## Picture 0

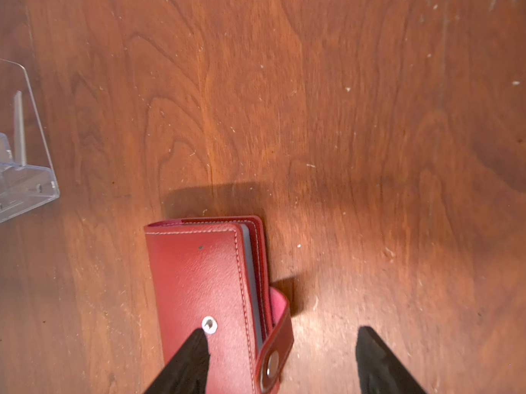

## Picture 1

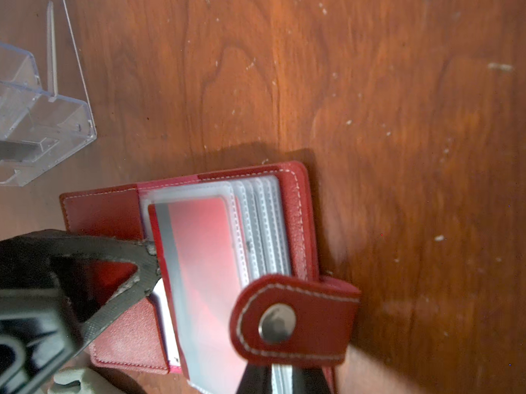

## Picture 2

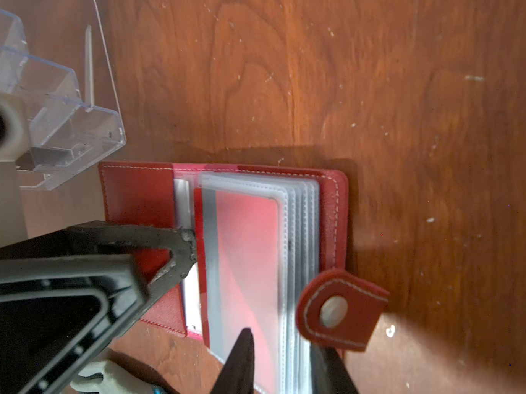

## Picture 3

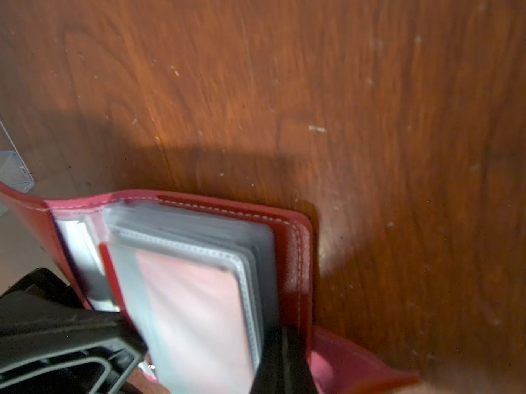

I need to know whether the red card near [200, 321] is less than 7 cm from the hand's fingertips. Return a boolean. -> True
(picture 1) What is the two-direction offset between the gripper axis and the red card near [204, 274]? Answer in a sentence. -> Move 3.1 cm to the left and 1.2 cm up to align with the red card near [204, 274].
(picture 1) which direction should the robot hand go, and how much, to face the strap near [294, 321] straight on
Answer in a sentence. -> Shift 0.4 cm to the right and 2.6 cm up.
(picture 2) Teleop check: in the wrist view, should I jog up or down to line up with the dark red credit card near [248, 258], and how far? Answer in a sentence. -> Go 1.5 cm up.
